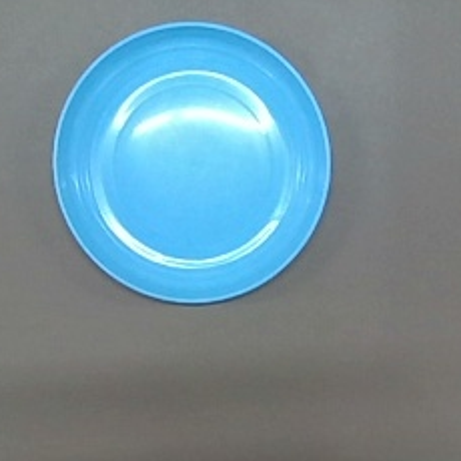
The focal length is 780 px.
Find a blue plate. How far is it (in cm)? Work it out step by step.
Position in the image: (193, 137)
Edge pixels: (192, 23), (192, 301)
Size in the image = 301 − 23 = 278 px
True size ≈ 19.9 cm
Depth = focal length × true size / size in the image = 780 × 19.9 / 278 = 55.8 cm
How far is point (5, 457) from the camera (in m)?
0.606
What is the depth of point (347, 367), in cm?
60.6
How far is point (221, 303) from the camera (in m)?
0.594
